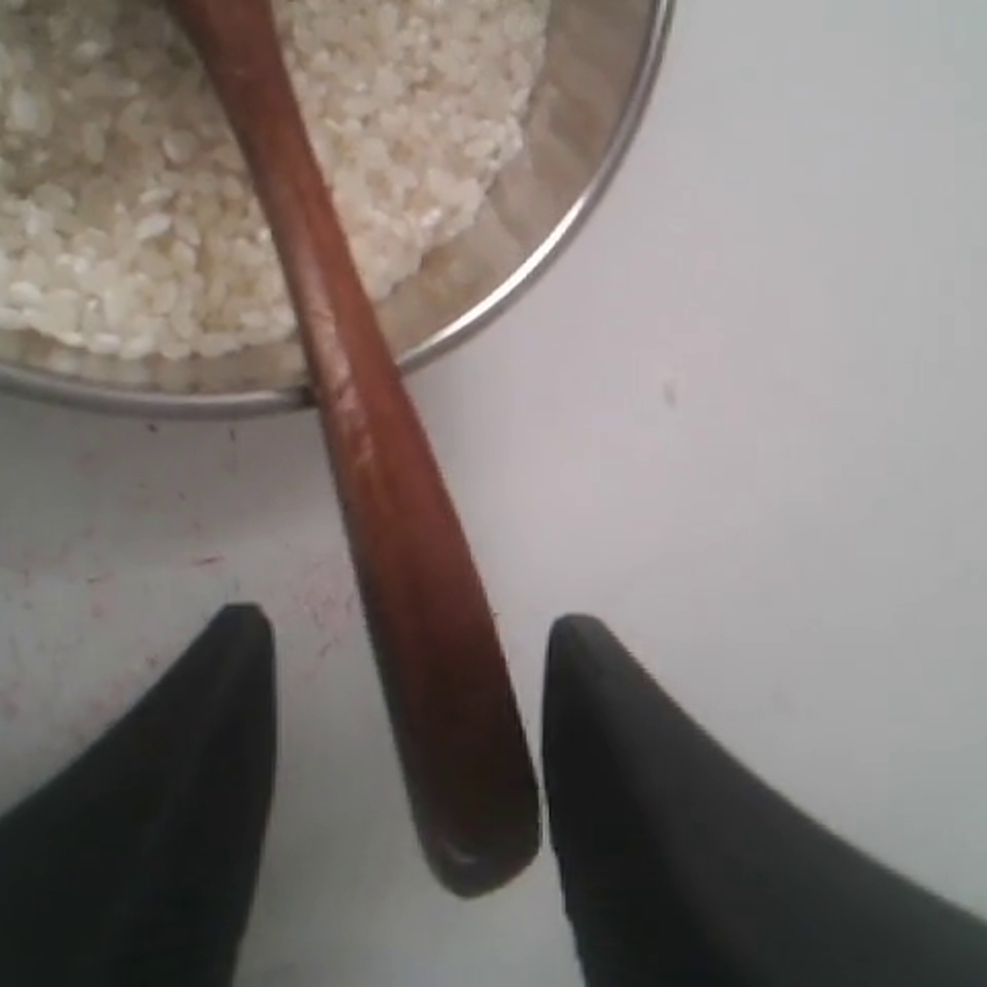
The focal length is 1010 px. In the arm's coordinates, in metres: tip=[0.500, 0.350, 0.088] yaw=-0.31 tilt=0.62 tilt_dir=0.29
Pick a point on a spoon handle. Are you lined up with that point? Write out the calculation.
Spoon handle: pixel (369, 441)
Spot straight below the gripper: (421, 717)
Gap right in the picture: about -0.008 m
Gap up in the picture: about 0.033 m
Picture right, in the arm's axes = (cos(yaw), sin(yaw)) = (cos(-0.31), sin(-0.31)) = (0.952, -0.305)
Picture up, in the arm's axes = (-sin(yaw), cos(yaw)) = (0.305, 0.952)
Move = gap right * picture right + gap up * picture up = -0.008 * (0.952, -0.305) + 0.033 * (0.305, 0.952) = (0.002, 0.034) m
Goal = tip + move = (0.500, 0.350) + (0.002, 0.034) = (0.502, 0.384) m
Length of the move = sqrt(0.002^2 + 0.034^2) = 0.034 m
Lined up (within 0.02 m)? 0.034 >= 0.02, so no
